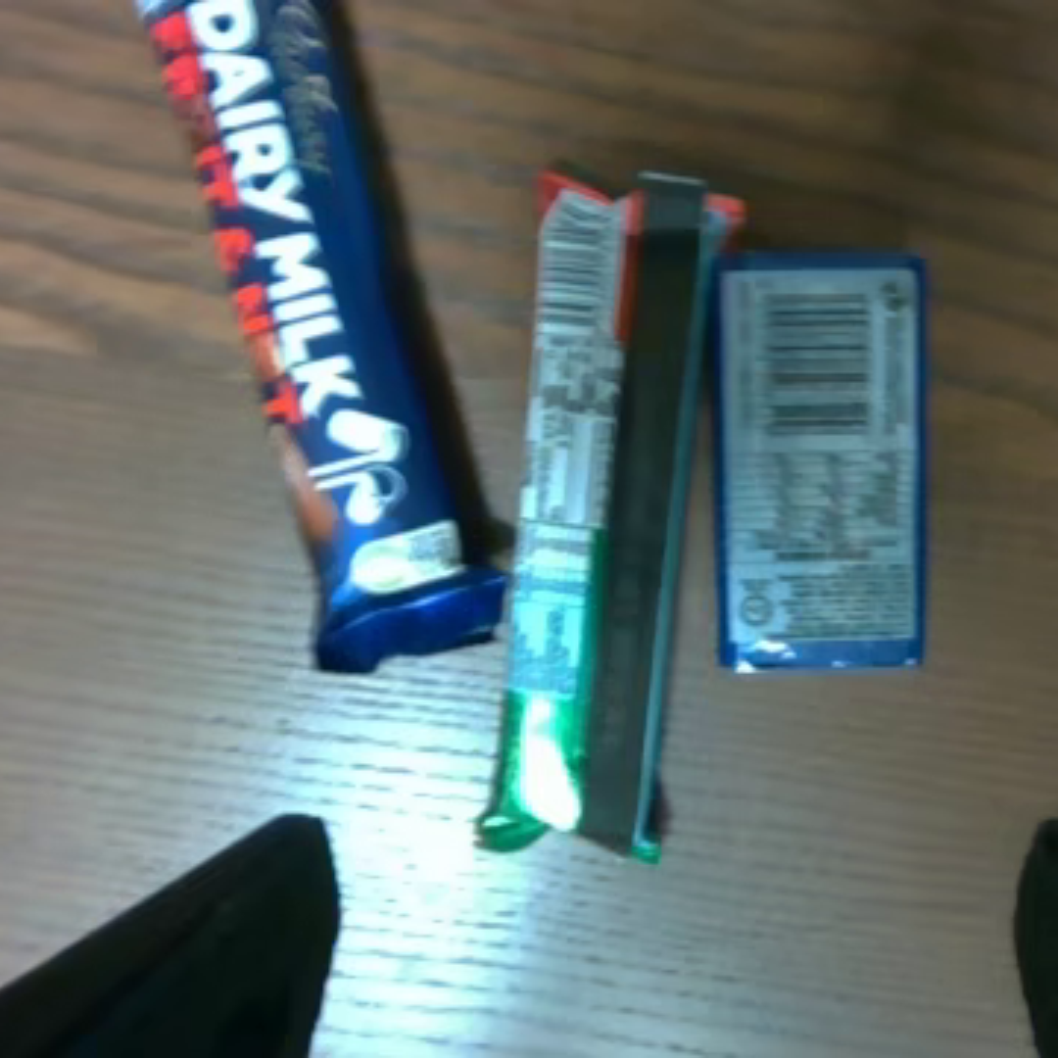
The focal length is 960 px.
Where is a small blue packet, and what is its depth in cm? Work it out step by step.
Location: (821, 312)
Edges: (819, 254), (819, 668)
Span in the image = 668 - 254 = 414 px
Physical span ≈ 7.6 cm
Depth = focal length · physical span / span in the image = 960 · 7.6 / 414 = 17.6 cm
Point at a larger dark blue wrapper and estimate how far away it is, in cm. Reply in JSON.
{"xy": [254, 74], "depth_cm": 16.5}
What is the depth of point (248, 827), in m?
0.202
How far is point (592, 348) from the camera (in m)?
0.173
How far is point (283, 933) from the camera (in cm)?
8.5
